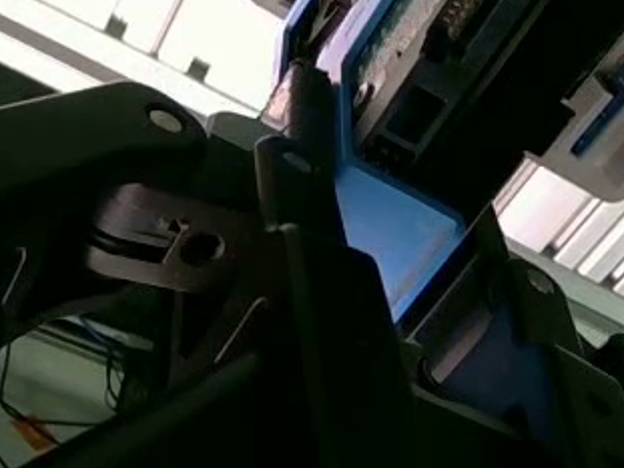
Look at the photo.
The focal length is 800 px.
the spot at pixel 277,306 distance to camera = 3.6 in.
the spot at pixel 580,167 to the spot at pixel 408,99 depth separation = 9.1 in.
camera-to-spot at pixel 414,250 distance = 5.7 in.
